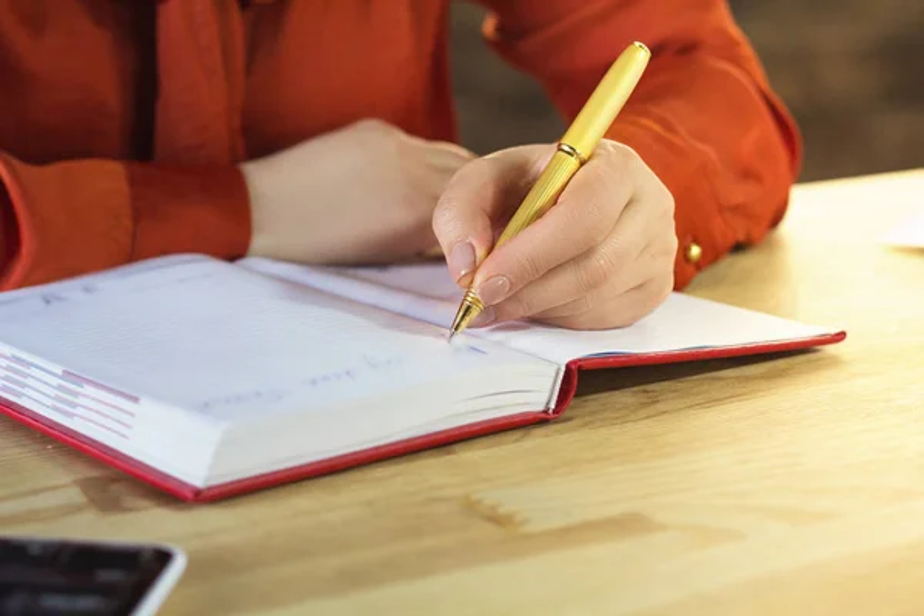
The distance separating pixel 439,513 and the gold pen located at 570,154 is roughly 161 mm.
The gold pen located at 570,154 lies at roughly 676 mm from the camera.
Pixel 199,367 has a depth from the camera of 614 mm.
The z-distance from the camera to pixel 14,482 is 592 mm.
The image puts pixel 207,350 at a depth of 629 mm.
